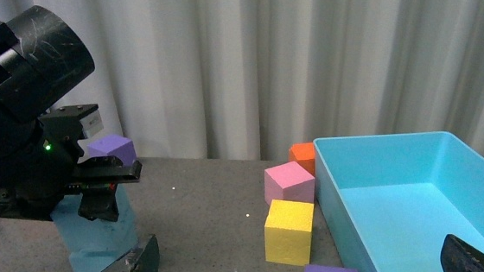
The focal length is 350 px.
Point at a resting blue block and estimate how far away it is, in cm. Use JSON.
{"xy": [96, 242], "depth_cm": 37.7}
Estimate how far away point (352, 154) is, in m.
0.58
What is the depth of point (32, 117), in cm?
24.2
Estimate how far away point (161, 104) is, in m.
0.65
